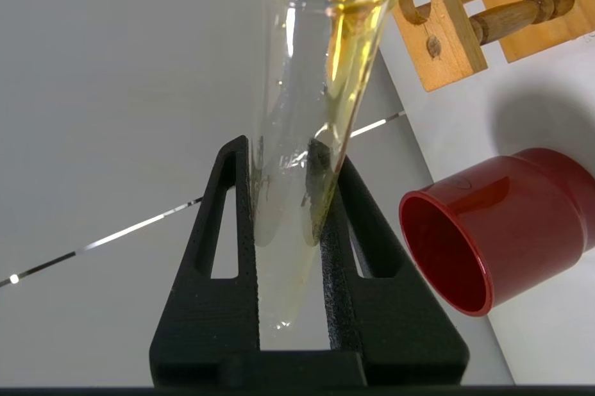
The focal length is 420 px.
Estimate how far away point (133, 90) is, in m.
0.377
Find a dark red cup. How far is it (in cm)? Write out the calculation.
Position in the image: (502, 223)
Edge pixels: (474, 165), (540, 282)
Apparent span = sqrt((540 - 474)^2 + (282 - 165)^2) = 134 px
True span ≈ 7.4 cm
Depth = focal length * true span / apparent span = 420 * 7.4 / 134 = 23.2 cm
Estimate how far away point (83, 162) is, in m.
0.371
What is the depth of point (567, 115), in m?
0.236
